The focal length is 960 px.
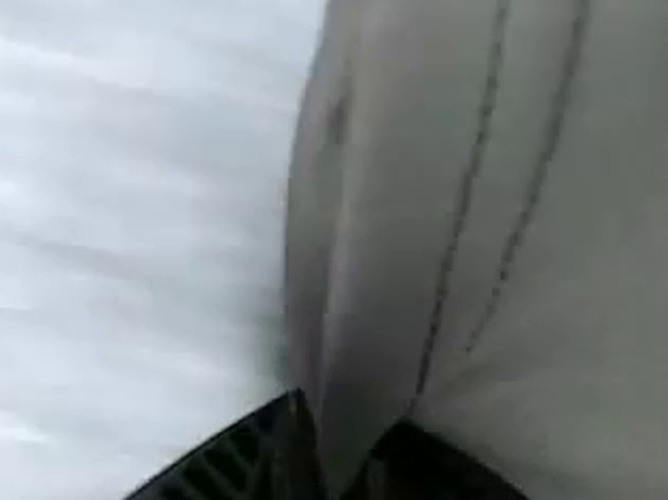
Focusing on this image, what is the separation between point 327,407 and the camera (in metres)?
0.12

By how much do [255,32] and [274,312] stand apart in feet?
0.11

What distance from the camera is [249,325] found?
120 mm

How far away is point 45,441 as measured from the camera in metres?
0.13

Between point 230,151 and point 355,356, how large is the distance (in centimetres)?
2.9

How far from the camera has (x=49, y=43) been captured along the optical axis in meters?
0.10

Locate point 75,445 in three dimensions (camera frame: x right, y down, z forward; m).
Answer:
(-0.034, 0.026, 0.128)

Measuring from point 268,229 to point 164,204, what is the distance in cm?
1.2

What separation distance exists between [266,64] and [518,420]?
0.179 feet

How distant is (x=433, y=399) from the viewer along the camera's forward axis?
12.2cm

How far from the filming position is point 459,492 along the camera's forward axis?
10.5 cm

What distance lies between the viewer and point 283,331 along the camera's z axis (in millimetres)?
119

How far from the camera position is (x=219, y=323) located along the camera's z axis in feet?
0.39

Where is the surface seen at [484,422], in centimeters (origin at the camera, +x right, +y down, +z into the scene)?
(1.9, 2.2, 12.2)

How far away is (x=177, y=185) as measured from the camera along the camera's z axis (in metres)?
0.11

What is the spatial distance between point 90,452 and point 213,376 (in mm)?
20

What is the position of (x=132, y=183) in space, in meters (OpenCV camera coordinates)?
(-0.023, -0.008, 0.112)

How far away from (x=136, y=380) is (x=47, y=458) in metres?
0.02
